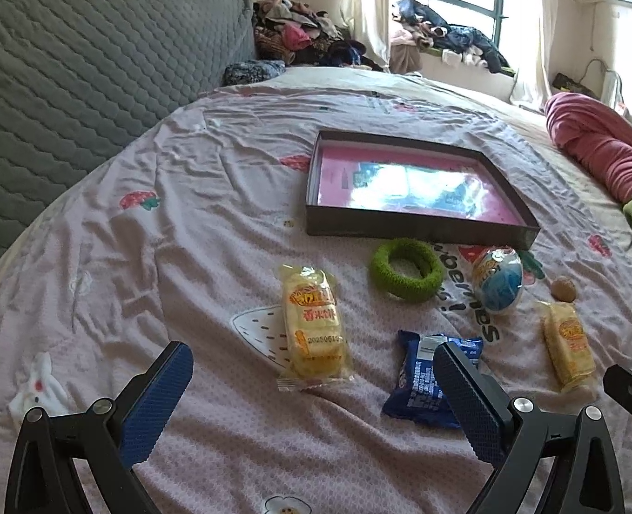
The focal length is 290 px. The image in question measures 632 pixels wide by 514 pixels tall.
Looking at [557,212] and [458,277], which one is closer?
[458,277]

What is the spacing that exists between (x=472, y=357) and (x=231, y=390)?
16.6cm

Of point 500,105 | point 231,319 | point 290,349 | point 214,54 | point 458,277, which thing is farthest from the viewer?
point 500,105

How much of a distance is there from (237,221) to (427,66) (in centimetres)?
274.9

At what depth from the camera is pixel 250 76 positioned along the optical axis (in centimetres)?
101.2

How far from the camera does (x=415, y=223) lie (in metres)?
0.29

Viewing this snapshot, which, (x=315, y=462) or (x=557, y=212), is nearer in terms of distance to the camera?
(x=315, y=462)

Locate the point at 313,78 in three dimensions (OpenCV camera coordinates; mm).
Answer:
(-9, -755, 1054)

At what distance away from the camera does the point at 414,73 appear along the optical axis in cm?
195.3

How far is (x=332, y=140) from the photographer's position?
0.46m

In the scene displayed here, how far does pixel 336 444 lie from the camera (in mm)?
148

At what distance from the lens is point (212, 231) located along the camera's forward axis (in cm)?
29.5

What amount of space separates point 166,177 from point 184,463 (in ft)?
1.26

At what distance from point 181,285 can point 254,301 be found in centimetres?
6.9

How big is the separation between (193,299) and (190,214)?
135 millimetres

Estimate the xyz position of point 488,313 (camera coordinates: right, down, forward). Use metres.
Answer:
(0.156, 0.051, 0.223)

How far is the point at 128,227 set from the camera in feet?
0.95

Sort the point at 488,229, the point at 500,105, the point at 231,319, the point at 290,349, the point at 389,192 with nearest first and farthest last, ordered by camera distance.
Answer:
the point at 290,349, the point at 231,319, the point at 488,229, the point at 389,192, the point at 500,105

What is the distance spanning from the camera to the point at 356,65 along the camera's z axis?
62.62 inches

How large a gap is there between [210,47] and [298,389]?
4.019 feet

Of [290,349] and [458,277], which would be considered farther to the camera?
[458,277]

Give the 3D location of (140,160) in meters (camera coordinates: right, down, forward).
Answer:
(-0.312, -0.173, 0.422)

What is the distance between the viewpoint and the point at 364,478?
0.13 m
